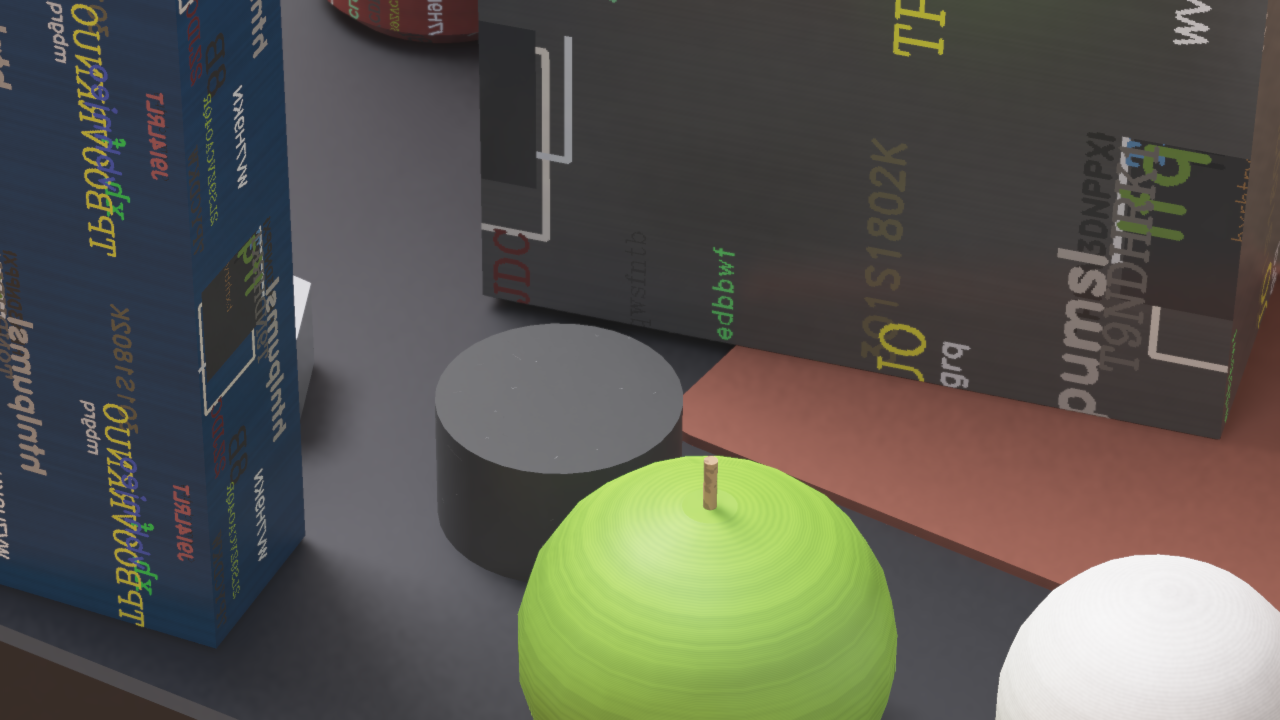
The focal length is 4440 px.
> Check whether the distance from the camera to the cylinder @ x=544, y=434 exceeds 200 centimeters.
No.
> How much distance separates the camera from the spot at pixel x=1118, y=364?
89.2 centimeters from the camera.
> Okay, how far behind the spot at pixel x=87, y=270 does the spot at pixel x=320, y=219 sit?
Roughly 15.8 centimeters farther from the camera.
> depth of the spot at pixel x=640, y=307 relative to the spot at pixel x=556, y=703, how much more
14.1 centimeters farther.
